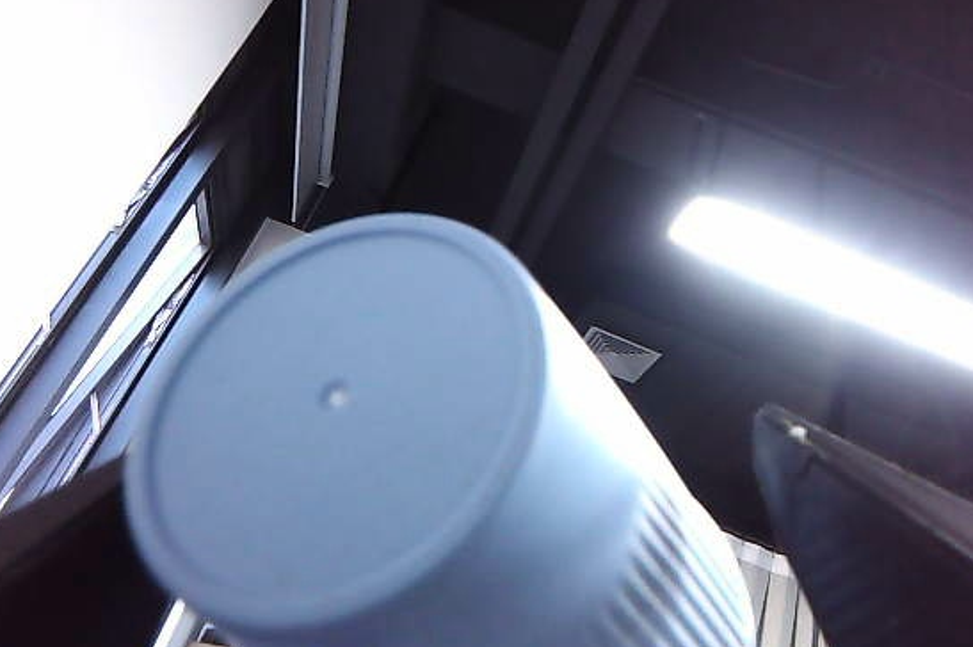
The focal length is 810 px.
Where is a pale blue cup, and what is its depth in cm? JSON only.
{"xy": [383, 452], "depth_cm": 8.4}
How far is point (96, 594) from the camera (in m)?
0.090
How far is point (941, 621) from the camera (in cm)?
8.1
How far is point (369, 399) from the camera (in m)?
0.088
